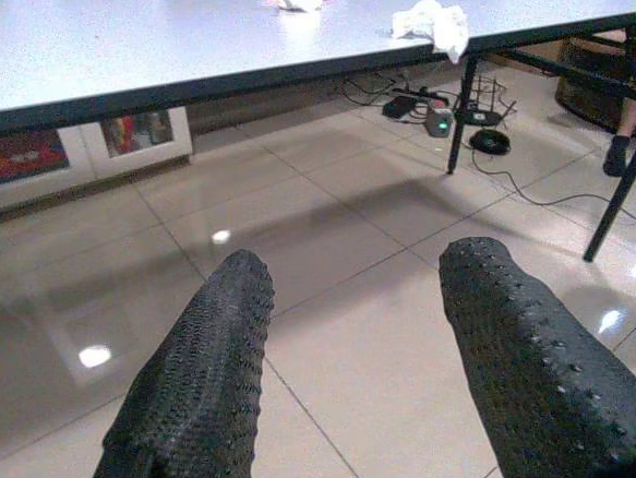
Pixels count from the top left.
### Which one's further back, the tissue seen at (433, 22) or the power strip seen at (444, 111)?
the power strip

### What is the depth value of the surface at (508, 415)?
2.7 inches

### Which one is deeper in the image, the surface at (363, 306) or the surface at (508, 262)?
the surface at (363, 306)

